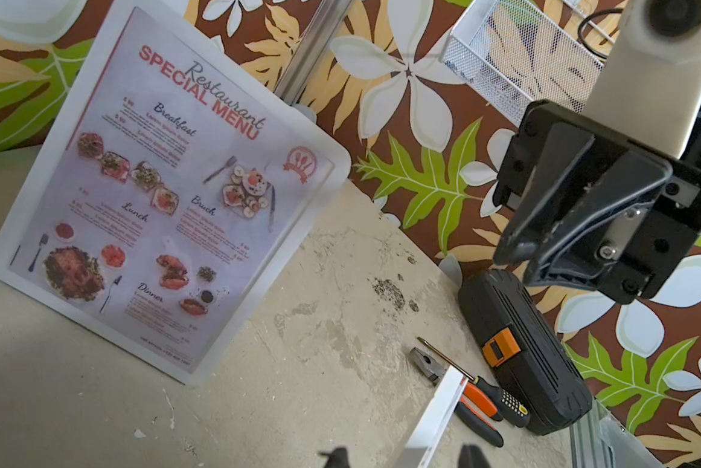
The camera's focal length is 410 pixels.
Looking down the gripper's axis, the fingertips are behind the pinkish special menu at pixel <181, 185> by 20.3 cm.
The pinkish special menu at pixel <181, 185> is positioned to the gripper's left.
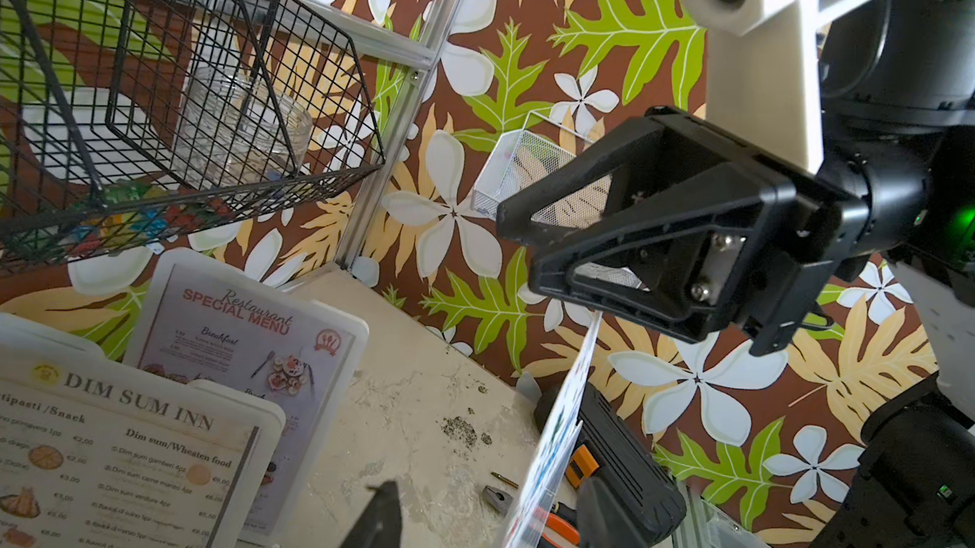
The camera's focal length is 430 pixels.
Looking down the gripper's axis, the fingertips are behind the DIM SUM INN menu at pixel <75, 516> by 9.9 cm.
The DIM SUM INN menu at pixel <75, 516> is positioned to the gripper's left.
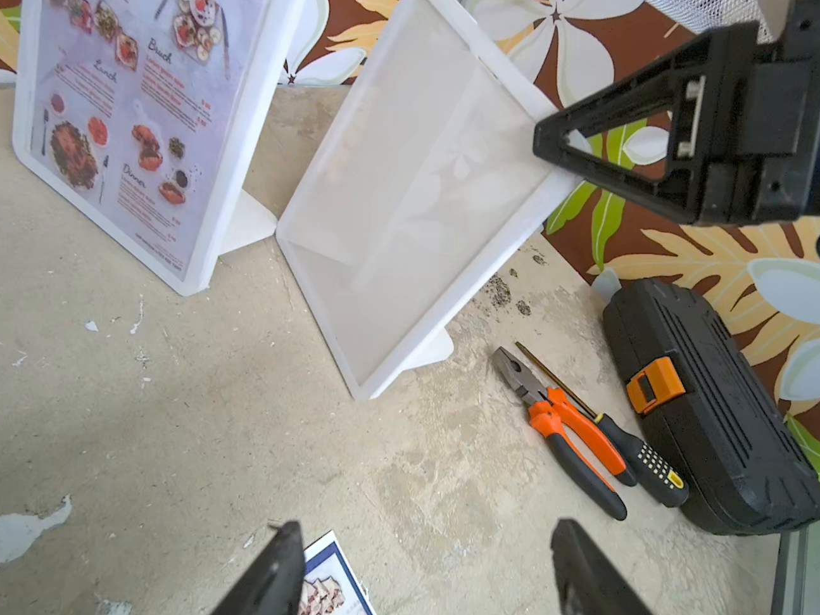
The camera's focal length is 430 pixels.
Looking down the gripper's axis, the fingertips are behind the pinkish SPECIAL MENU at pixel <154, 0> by 21.5 cm.
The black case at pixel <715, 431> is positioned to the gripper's right.
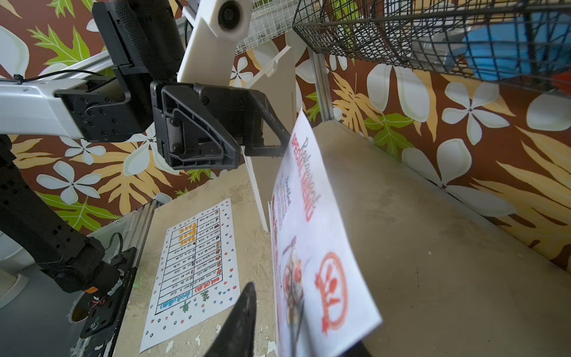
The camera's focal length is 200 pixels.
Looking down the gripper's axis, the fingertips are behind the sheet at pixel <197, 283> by 23.3 cm.
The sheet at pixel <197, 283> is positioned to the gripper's left.
